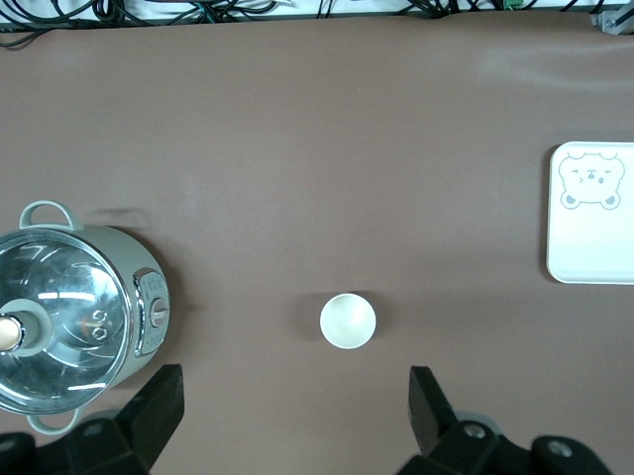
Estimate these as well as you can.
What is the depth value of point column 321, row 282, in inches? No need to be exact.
24 in
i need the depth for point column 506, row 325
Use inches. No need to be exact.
24 in
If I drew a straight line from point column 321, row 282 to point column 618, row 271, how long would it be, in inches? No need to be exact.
19 in
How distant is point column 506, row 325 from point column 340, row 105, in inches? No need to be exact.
17 in
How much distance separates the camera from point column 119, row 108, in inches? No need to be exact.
24 in
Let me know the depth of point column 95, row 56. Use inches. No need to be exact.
24 in
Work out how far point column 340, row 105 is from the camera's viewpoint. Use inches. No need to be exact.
24 in
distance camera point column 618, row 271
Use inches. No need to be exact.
24 in
